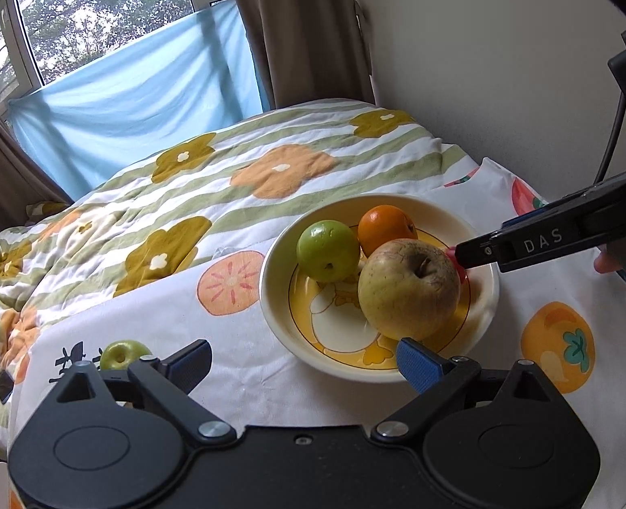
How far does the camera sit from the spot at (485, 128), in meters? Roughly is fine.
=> approximately 0.78 m
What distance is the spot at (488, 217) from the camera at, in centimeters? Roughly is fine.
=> approximately 31 cm
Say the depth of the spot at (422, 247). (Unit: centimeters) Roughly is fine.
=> approximately 19 cm
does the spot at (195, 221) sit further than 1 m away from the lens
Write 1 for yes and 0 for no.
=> 0
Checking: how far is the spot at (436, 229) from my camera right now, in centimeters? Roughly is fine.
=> approximately 29 cm
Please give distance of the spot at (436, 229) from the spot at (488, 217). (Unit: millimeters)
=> approximately 85 mm
